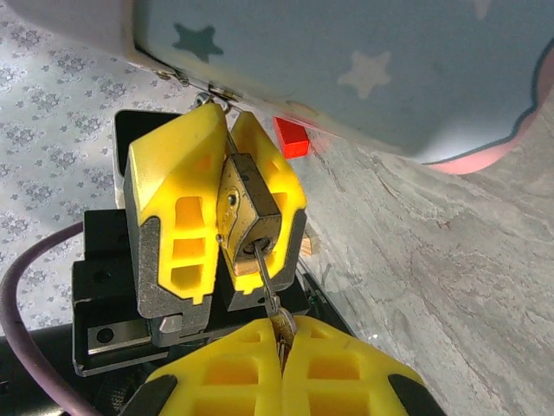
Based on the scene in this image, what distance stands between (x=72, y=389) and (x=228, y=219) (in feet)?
0.43

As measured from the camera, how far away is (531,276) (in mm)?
128

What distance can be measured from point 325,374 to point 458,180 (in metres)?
0.12

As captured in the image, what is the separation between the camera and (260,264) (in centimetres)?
10.1

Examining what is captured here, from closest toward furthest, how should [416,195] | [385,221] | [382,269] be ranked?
1. [416,195]
2. [385,221]
3. [382,269]

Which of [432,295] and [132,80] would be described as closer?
[432,295]

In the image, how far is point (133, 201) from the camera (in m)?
0.11

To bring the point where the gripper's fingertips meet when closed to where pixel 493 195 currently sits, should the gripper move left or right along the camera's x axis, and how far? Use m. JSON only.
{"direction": "right", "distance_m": 0.088}

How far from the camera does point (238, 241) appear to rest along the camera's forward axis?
0.313 feet

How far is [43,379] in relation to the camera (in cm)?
15.4

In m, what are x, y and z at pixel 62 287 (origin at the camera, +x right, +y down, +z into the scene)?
(-0.475, 0.174, 0.738)

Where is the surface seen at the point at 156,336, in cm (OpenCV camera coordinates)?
(-4.6, 4.8, 12.6)

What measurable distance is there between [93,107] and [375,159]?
649 millimetres

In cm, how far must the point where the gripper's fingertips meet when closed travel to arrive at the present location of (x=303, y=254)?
42.6

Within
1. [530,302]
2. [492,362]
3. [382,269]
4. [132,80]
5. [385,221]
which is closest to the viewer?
[530,302]

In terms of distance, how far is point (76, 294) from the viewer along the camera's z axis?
0.13 metres

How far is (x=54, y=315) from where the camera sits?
74.6 centimetres

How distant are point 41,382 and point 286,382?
0.15 m

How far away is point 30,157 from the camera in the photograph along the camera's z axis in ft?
2.23

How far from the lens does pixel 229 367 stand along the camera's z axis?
0.238 ft

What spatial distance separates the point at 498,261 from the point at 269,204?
0.365ft

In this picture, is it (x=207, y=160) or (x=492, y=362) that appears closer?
(x=207, y=160)

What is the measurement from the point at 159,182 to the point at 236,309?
7.0cm

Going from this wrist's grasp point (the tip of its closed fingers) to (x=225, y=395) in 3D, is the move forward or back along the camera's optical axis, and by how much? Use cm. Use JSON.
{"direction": "back", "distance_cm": 3.4}

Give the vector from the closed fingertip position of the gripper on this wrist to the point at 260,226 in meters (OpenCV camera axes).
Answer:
(-0.006, -0.030, -0.001)

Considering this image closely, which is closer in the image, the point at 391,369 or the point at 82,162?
the point at 391,369

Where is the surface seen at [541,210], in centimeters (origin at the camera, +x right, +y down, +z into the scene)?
(9.2, 0.1, 11.7)
